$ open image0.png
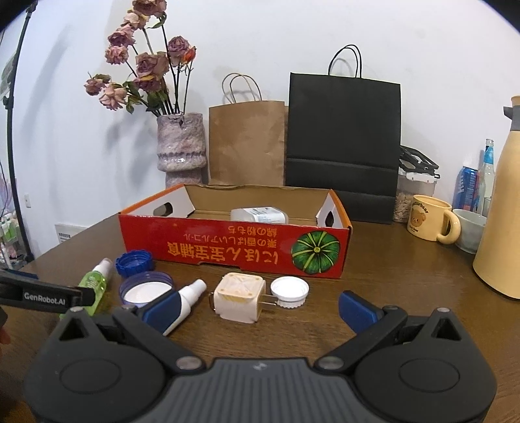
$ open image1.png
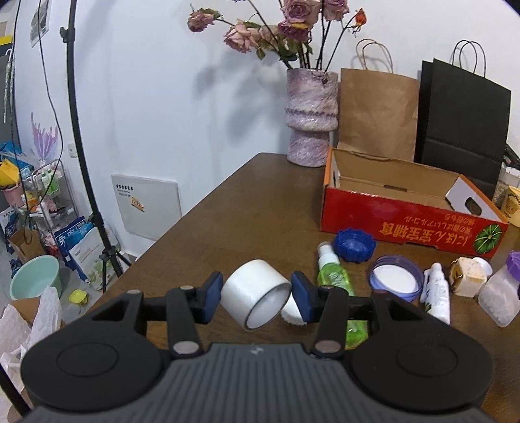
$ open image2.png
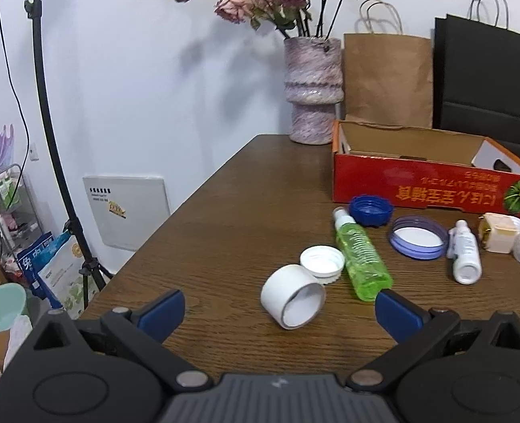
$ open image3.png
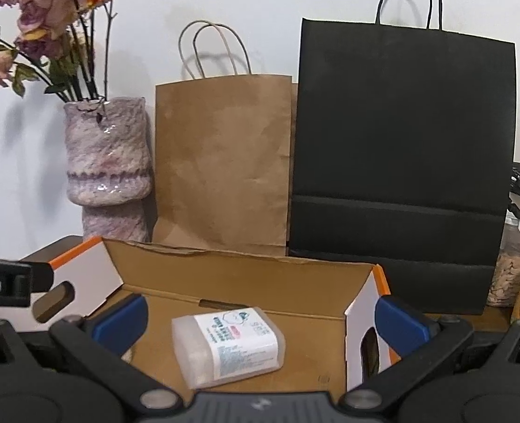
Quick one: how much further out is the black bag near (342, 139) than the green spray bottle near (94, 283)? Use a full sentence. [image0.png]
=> The additional distance from the camera to the black bag near (342, 139), beyond the green spray bottle near (94, 283), is 23.8 cm.
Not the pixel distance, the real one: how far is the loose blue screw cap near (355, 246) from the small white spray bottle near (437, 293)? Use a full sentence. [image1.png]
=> Going straight from the loose blue screw cap near (355, 246) to the small white spray bottle near (437, 293) covers 12.7 cm.
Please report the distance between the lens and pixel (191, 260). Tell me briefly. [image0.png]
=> The depth of pixel (191, 260) is 32.6 cm.
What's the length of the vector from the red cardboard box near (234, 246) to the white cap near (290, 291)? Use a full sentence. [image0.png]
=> The direct distance between the red cardboard box near (234, 246) and the white cap near (290, 291) works out to 9.4 cm.
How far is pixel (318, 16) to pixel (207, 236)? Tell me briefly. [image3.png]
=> The 3D distance between pixel (318, 16) and pixel (207, 236) comes to 34.4 cm.
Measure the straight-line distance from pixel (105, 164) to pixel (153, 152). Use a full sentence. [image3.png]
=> The actual distance between pixel (105, 164) and pixel (153, 152) is close to 10.3 cm.
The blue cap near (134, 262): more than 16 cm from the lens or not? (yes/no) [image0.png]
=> Yes
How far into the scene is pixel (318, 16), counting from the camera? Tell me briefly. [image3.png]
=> Along the camera's viewing axis, pixel (318, 16) is 42.7 cm out.
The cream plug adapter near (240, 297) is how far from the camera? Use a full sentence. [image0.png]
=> The camera sees the cream plug adapter near (240, 297) at a depth of 21.5 cm.
